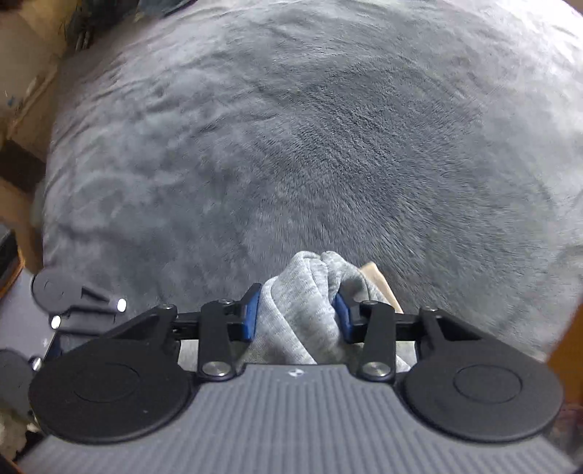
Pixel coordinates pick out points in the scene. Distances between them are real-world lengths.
Straight-line distance, point (487,34) to point (503,113): 17.3 centimetres.
Relative to the camera, point (466,270) sits at a depth of 18.2 centimetres.
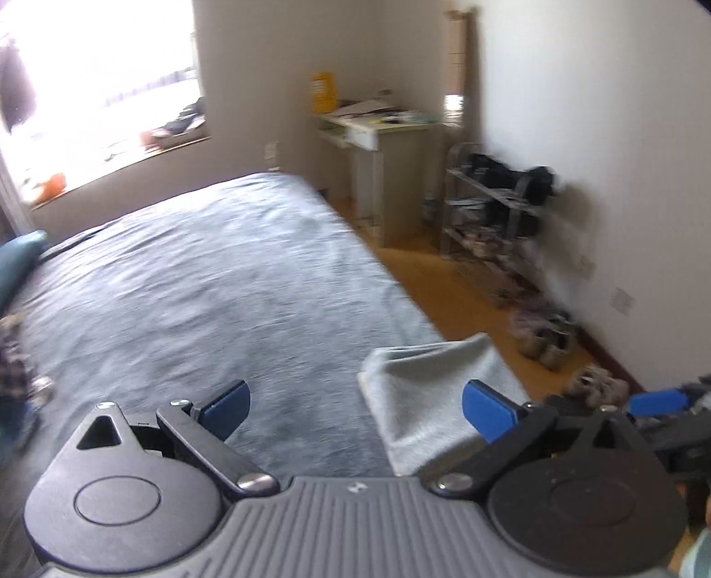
Straight-line distance, point (475,140) to point (473,448): 155.1 centimetres.
Relative to the camera, point (321,221) sits at a depth of 111.3 centimetres.
